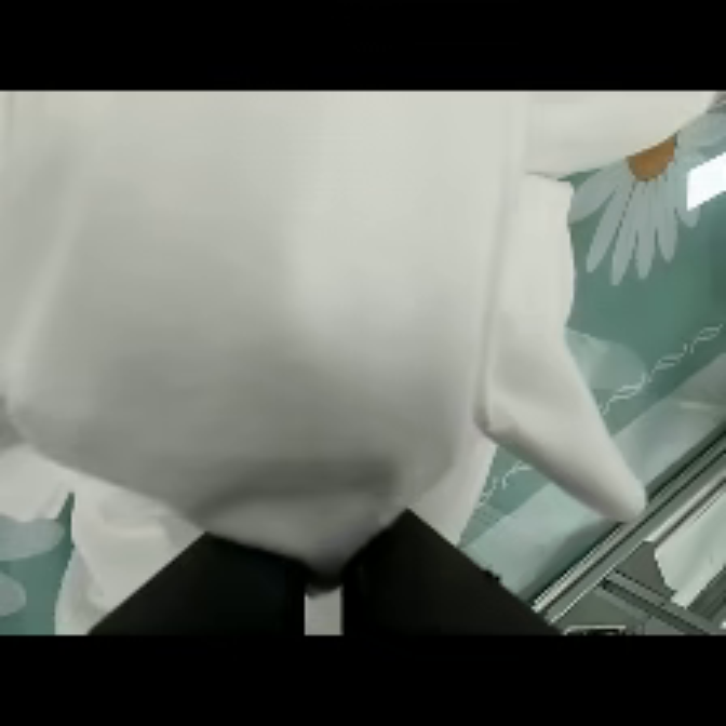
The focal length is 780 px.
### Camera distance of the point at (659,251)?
It's 35 centimetres away.

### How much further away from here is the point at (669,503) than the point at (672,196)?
The point at (669,503) is 7 centimetres farther back.

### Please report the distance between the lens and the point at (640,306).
Around 35 centimetres.

